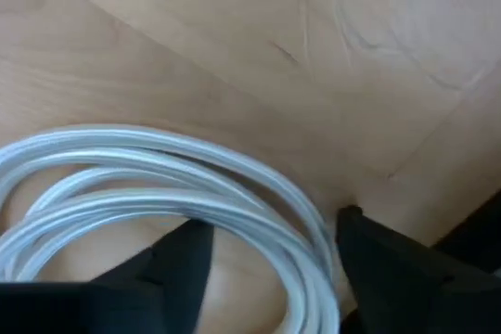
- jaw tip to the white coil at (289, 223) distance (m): 0.011
